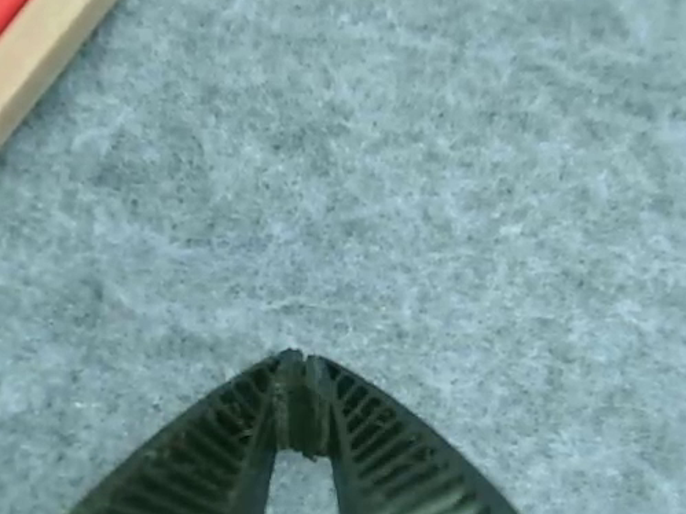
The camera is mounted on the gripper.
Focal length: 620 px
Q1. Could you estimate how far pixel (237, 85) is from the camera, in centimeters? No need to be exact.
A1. About 14 cm from the camera.

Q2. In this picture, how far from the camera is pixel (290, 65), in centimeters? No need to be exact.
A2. About 14 cm from the camera.

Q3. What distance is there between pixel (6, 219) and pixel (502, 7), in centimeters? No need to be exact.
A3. Roughly 12 cm.

